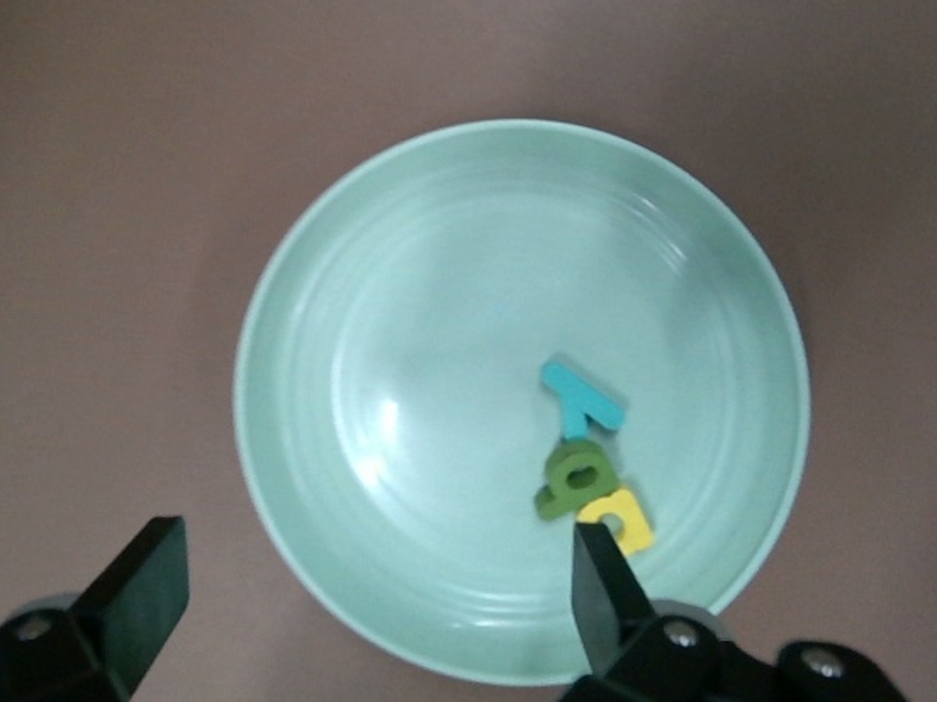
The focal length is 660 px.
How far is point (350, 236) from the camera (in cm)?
24.2
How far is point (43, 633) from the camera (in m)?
0.10
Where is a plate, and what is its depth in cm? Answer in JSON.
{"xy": [494, 248], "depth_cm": 24.5}
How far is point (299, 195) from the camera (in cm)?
26.0
